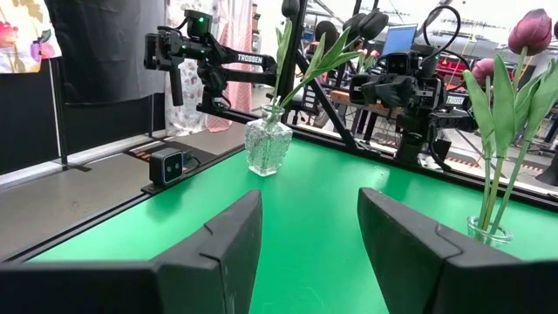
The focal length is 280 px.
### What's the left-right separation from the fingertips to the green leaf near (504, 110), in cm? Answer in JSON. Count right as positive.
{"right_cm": 23.3}

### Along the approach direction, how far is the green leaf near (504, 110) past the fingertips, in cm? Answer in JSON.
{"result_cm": 20.5}

